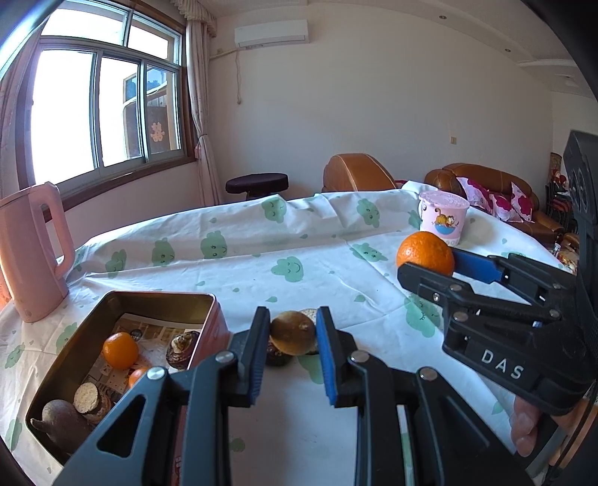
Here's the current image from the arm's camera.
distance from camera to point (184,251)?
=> Around 13.6 in.
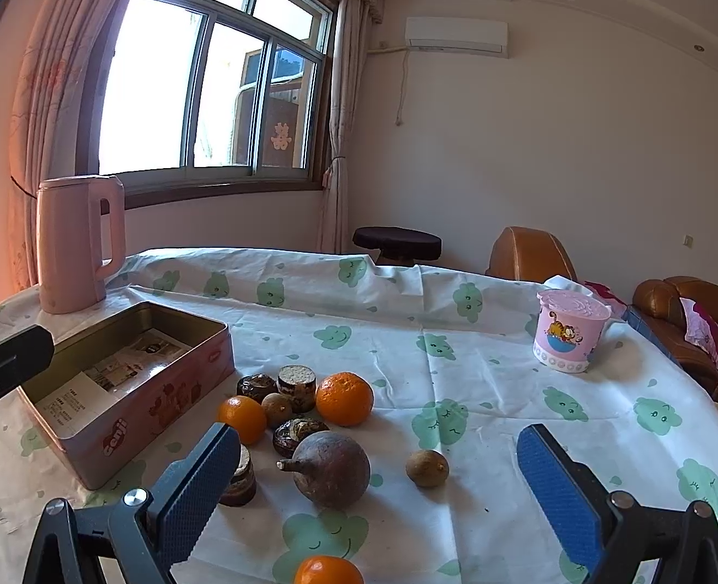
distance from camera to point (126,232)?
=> Around 43.9 in.
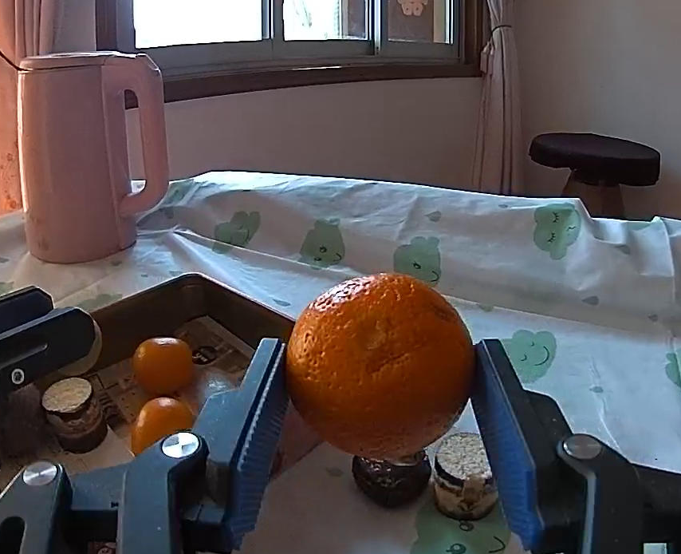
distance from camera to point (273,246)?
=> Around 18.5 in.
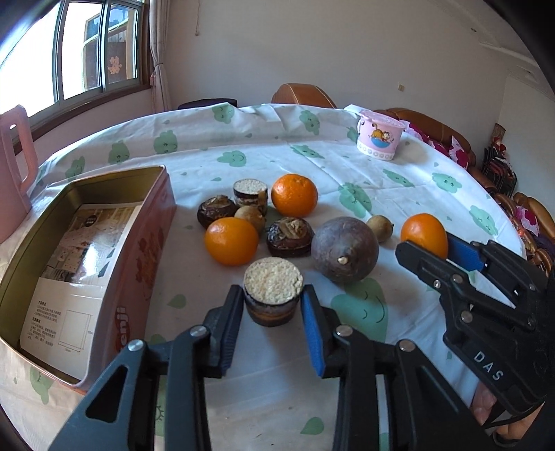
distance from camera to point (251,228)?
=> Around 6.1 in.
